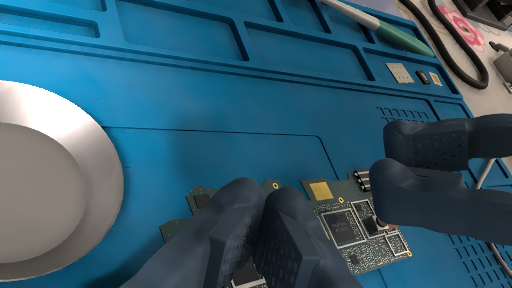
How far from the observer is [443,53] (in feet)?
1.581

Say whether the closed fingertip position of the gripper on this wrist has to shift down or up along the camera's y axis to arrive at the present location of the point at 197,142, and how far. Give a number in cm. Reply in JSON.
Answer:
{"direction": "up", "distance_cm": 2.9}

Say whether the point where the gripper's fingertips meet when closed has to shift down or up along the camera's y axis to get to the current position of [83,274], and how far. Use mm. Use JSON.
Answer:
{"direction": "down", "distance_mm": 19}

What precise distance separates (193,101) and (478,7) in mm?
513

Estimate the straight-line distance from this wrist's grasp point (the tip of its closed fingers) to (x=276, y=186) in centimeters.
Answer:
7.2

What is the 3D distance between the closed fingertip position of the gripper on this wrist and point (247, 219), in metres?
0.026

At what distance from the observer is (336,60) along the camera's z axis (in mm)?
357

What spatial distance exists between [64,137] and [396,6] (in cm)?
41.2

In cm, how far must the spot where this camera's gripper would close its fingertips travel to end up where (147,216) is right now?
5.2

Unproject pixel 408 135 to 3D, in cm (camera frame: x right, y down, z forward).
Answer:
(7.8, -0.4, 23.7)

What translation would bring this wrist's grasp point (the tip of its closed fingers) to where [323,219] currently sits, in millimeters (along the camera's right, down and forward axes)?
(35, 12, 74)

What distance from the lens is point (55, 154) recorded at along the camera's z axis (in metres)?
0.188

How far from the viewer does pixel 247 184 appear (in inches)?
6.24

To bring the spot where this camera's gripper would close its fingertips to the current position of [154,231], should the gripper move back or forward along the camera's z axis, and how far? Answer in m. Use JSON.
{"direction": "forward", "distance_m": 0.019}

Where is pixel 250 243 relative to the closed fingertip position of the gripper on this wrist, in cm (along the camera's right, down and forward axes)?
(-0.3, 0.7, -1.1)

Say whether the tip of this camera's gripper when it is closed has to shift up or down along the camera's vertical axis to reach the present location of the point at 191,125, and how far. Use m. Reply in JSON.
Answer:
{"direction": "up", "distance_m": 0.038}

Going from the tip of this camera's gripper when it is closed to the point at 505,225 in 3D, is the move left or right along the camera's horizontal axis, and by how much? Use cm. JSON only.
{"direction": "right", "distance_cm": 9.9}

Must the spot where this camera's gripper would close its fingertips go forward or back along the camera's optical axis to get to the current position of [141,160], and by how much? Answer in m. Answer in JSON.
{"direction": "forward", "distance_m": 0.037}

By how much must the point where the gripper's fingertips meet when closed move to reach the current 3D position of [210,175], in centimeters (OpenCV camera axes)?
(-2.3, -1.3, 5.2)

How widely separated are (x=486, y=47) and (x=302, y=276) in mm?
557
